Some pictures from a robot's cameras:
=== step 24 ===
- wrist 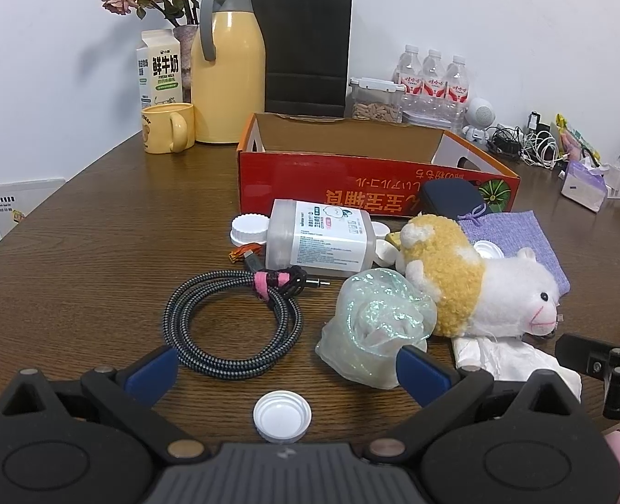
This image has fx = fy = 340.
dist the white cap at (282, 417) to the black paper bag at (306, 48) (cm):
69
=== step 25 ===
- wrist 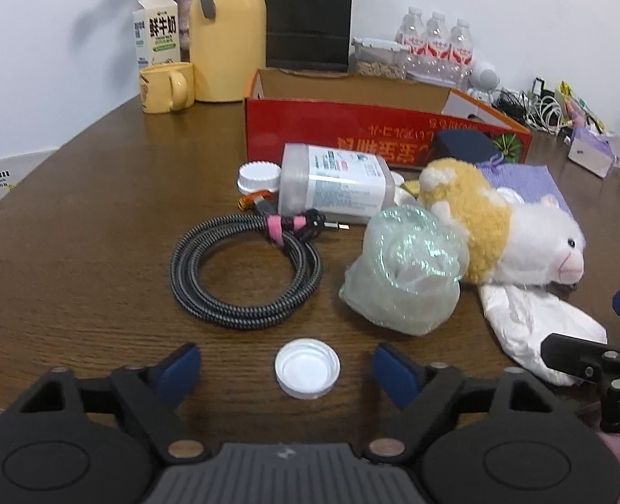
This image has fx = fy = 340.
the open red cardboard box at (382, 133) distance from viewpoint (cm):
32
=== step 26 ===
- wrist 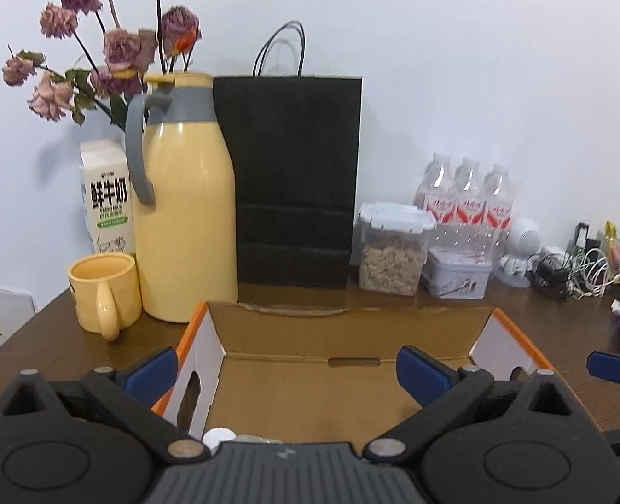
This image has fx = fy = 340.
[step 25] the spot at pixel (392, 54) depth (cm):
61
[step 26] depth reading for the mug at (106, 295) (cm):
34
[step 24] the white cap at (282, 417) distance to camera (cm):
16
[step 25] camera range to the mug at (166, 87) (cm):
47
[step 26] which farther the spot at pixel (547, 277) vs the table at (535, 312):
spot at pixel (547, 277)
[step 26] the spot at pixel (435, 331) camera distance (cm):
36
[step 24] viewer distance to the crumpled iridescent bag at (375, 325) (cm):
16
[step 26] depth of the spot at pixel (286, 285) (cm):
55
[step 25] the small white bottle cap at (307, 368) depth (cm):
15
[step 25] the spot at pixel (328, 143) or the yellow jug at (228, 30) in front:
spot at pixel (328, 143)
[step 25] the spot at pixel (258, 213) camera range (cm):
26
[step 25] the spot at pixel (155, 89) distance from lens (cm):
48
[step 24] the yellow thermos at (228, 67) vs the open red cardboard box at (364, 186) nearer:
open red cardboard box
